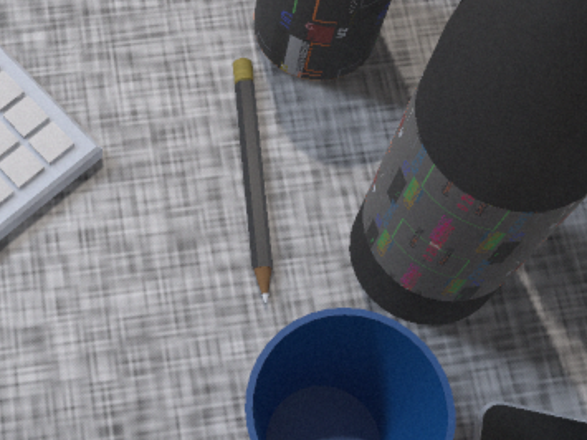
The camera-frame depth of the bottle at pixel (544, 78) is 0.356 m.
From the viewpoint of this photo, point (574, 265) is 0.573 m away.
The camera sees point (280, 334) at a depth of 0.460 m.
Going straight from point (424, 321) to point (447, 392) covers 0.091 m.
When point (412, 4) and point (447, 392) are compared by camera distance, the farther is point (412, 4).
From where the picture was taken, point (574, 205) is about 0.426 m away.
